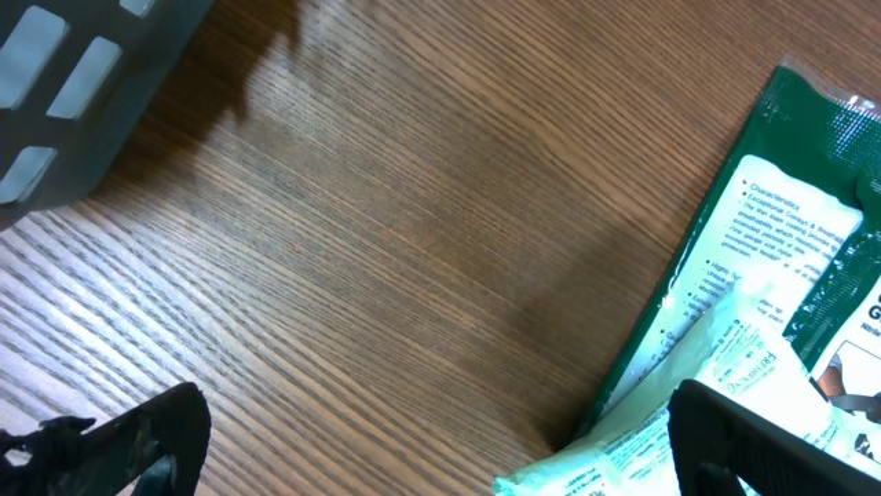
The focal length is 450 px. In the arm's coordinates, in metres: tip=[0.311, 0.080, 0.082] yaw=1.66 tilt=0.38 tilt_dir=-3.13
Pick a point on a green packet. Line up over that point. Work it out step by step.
Green packet: pixel (790, 205)
Going straight down, the gripper lands at: (434, 312)
Offset right in the image ~ 0.146 m
Offset up in the image ~ 0.045 m
Image right, in the arm's axes = (cos(yaw), sin(yaw)) = (cos(1.66), sin(1.66)) = (-0.089, 0.996)
Image up, in the arm's axes = (-sin(yaw), cos(yaw)) = (-0.996, -0.089)
Move = offset right * image right + offset up * image up = 0.146 * (-0.089, 0.996) + 0.045 * (-0.996, -0.089) = (-0.058, 0.141) m
New position = tip + move = (0.311, 0.080) + (-0.058, 0.141) = (0.253, 0.221) m
Length of the move = sqrt((-0.058)**2 + 0.141**2) = 0.152 m
Lined up to begin with (within 0.02 m)? 0.152 >= 0.02, so no
